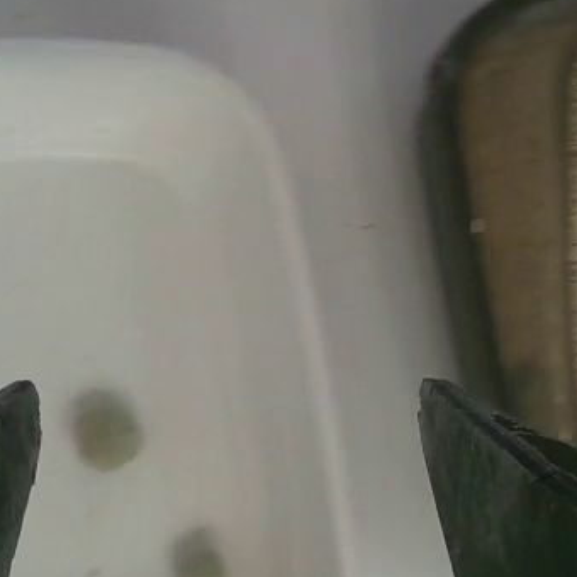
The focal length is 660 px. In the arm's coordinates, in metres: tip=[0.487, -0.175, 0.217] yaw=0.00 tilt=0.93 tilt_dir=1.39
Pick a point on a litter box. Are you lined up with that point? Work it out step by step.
Litter box: pixel (501, 216)
Spot straight below the gripper: (146, 363)
Gap right in the picture ≈ 0.155 m
Gap up in the picture ≈ 0.068 m
Picture right, in the arm's axes = (cos(yaw), sin(yaw)) = (cos(0.00), sin(0.00)) = (1.000, 0.000)
Picture up, in the arm's axes = (-sin(yaw), cos(yaw)) = (0.000, 1.000)
Move = gap right × picture right + gap up × picture up = 0.155 × (1.000, 0.000) + 0.068 × (0.000, 1.000) = (0.155, 0.068) m
New position = tip + move = (0.487, -0.175) + (0.155, 0.068) = (0.642, -0.107) m
Distance to move = √(0.155² + 0.068²) = 0.169 m
Lined up (within 0.02 m)? 0.169 ≥ 0.02, so no
